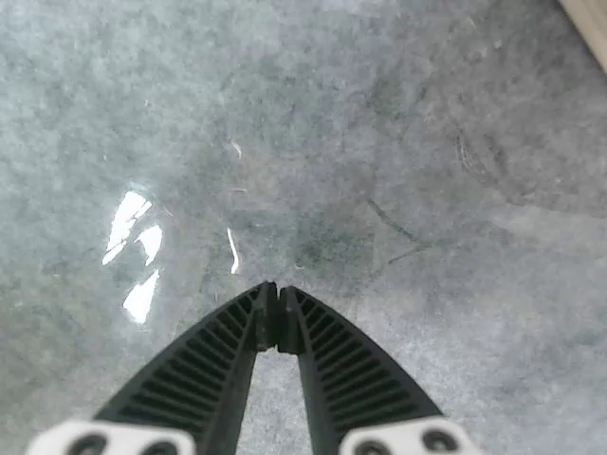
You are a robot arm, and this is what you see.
1. How far away from the viewer does the spot at pixel x=195, y=96 sit?
Options: 5 inches | 3 inches
5 inches
2. Is the spot at pixel x=226, y=104 or the spot at pixel x=52, y=398 the nearer one?
Options: the spot at pixel x=226, y=104 | the spot at pixel x=52, y=398
the spot at pixel x=226, y=104
3. Where along the depth axis is the spot at pixel x=533, y=419, counting from the camera?
Options: 2 inches | 6 inches | 3 inches
6 inches
